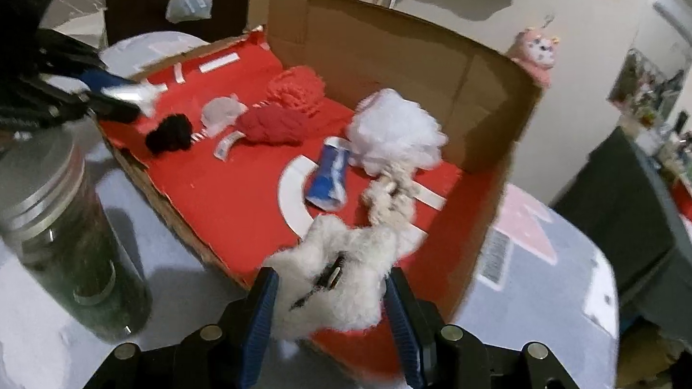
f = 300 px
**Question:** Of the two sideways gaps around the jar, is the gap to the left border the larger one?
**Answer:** no

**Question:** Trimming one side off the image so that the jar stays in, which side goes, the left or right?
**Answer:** right

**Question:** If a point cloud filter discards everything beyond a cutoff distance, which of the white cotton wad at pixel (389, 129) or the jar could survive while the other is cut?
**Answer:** the jar

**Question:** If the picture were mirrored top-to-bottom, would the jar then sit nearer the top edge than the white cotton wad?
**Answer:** yes

